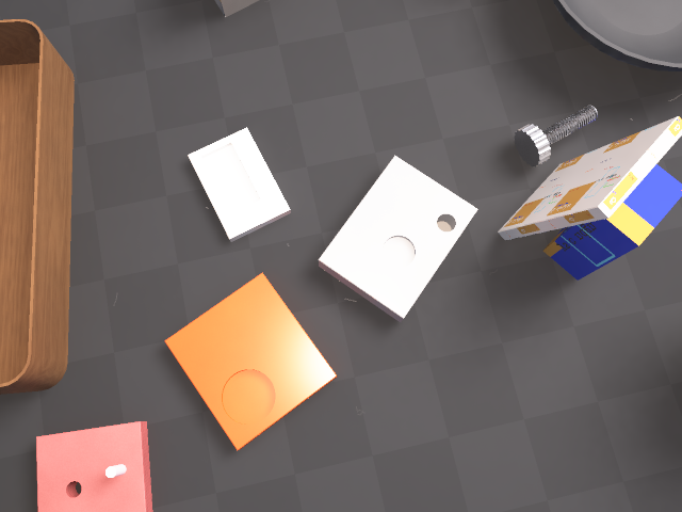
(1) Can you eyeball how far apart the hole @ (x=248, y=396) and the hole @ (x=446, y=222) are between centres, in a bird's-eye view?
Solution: 17.2 cm
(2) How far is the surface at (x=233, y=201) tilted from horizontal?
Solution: 0 degrees
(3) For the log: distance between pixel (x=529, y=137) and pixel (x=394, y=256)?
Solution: 12.4 cm
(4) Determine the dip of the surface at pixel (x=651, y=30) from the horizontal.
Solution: 1 degree
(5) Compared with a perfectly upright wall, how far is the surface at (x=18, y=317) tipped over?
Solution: 90 degrees
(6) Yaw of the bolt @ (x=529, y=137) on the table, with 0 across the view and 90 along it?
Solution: 30 degrees
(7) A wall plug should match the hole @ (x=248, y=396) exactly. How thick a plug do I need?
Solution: 3.4 cm
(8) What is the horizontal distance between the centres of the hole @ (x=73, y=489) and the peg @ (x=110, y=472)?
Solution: 3.0 cm
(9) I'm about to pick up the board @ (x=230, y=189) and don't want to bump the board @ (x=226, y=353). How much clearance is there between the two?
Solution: 3.2 cm
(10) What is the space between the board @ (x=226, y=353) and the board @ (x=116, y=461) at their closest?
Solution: 3.8 cm
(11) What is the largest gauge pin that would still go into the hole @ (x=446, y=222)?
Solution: 1.3 cm
